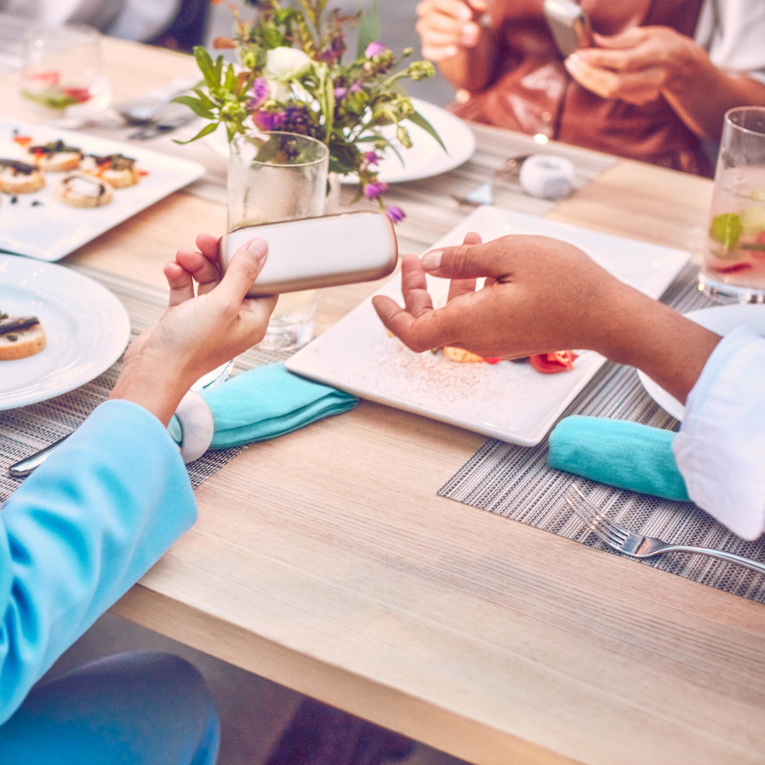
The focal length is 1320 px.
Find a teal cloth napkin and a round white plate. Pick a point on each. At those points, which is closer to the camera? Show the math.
Teal cloth napkin: at (266, 405), depth ≈ 91.6 cm
Round white plate: at (412, 157), depth ≈ 134.8 cm
Comparison: 91.6 < 134.8
Answer: teal cloth napkin
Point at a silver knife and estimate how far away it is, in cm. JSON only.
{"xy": [50, 448], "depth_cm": 87.2}
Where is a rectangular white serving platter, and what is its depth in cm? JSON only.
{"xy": [476, 384], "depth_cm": 97.4}
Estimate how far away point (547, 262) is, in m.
0.894
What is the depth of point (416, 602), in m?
0.792
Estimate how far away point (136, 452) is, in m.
0.783
